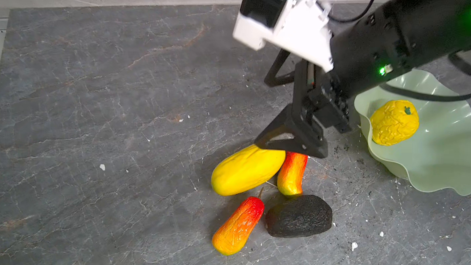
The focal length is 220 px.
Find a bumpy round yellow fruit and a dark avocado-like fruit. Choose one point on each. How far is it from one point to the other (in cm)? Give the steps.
Bumpy round yellow fruit: at (395, 118), depth ~ 35.5 cm
Dark avocado-like fruit: at (300, 218), depth ~ 28.1 cm
Offset across the image ~ 21.5 cm
Depth offset = 35.5 - 28.1 = 7.4 cm
Total distance = sqrt(offset across the image**2 + depth offset**2) = sqrt(21.5**2 + 7.4**2) = 22.7 cm
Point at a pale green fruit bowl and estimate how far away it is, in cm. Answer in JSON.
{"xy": [442, 158], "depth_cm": 38.9}
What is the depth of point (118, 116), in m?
0.352
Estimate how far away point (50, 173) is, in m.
0.305
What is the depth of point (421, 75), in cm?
41.3
